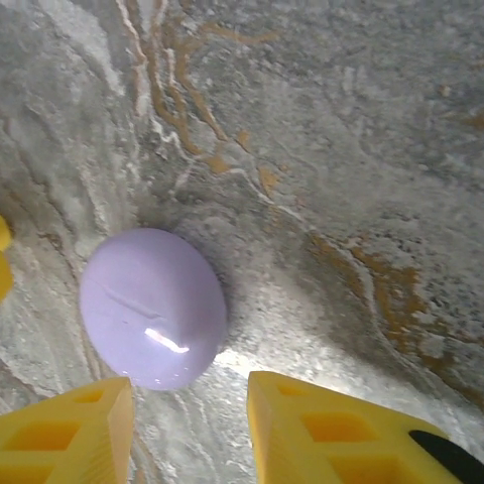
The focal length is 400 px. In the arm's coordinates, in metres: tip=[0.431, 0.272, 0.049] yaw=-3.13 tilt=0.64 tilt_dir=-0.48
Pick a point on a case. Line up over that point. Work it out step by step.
Case: at (153, 306)
Going straight down, the gripper lands at: (223, 362)
Error right in the picture ≈ -0.015 m
Error up in the picture ≈ 0.017 m
Picture right, in the arm's axes = (cos(yaw), sin(yaw)) = (cos(-3.13), sin(-3.13)) = (-1.000, -0.012)
Picture up, in the arm's axes = (-sin(yaw), cos(yaw)) = (0.012, -1.000)
Move = error right × picture right + error up × picture up = -0.015 × (-1.000, -0.012) + 0.017 × (0.012, -1.000) = (0.015, -0.017) m
Goal = tip + move = (0.431, 0.272) + (0.015, -0.017) = (0.446, 0.255) m
Distance to move = √(0.015² + (-0.017)²) = 0.023 m
Lined up before moving (within 0.02 m)? 0.023 ≥ 0.02, so no
